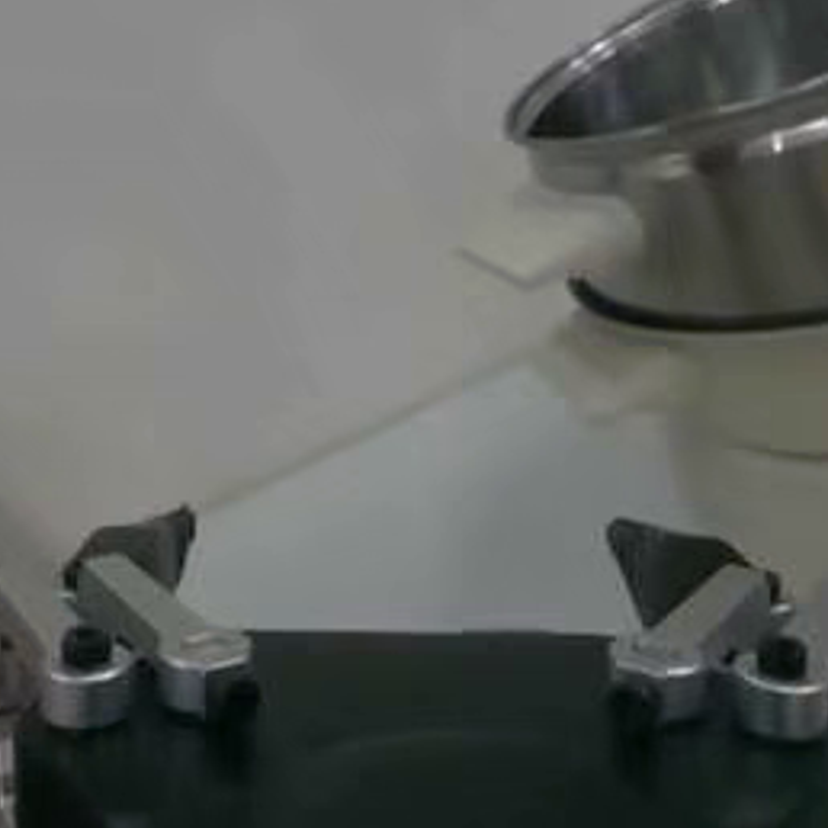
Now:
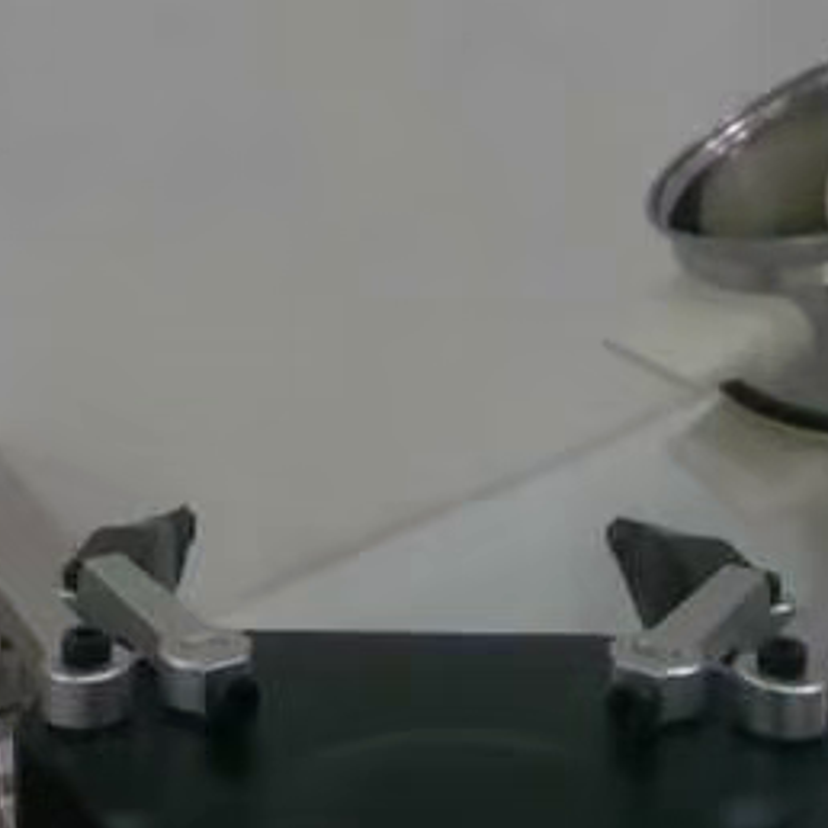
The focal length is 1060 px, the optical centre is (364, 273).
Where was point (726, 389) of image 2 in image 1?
[576, 296]
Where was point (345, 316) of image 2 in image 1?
[241, 251]
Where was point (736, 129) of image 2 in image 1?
[601, 48]
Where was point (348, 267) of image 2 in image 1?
[243, 202]
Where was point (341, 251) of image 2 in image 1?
[236, 186]
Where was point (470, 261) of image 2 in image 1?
[364, 194]
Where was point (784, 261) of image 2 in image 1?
[624, 157]
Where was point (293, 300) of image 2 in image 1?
[189, 235]
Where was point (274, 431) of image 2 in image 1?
[174, 368]
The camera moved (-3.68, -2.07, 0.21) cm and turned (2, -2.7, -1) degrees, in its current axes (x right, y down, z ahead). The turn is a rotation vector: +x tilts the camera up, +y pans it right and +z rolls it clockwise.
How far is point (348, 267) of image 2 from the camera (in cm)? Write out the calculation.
Match in image 1: (243, 202)
Lens distortion: small
Without the rotation = (243, 202) rotated by (-2, 2.7, 1) degrees = (294, 238)
Shift in x = 294 - 348 = -54 px
Pixels from centre = 294 - 364 = -70 px
Depth = (focal length * move right - pixels from centre * move ahead) / shift = (1060 * (-3.68) - (-70) * 0.21) / (-54) = (-3900.8 - (-14.7)) / (-54) = -3886.1 / (-54) = 72.0 cm
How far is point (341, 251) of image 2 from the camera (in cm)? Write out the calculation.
Match in image 1: (236, 186)
Lens distortion: small
Without the rotation = (236, 186) rotated by (-2, 2.7, 1) degrees = (288, 222)
Shift in x = 288 - 341 = -53 px
Pixels from centre = 288 - 364 = -76 px
Depth = (focal length * move right - pixels from centre * move ahead) / shift = (1060 * (-3.68) - (-76) * 0.21) / (-53) = (-3900.8 - (-15.96)) / (-53) = -3884.84 / (-53) = 73.3 cm
